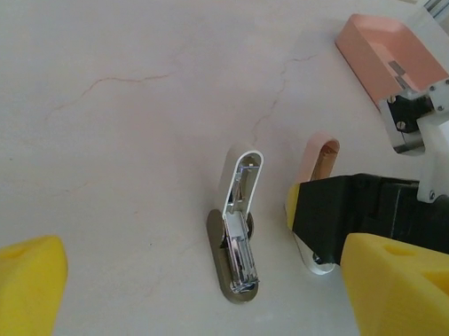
[INFO] the shallow pink tray at pixel (368, 47) left/right of gripper: right
[INFO] depth reading for the shallow pink tray at pixel (368, 47) (inches): 18.0
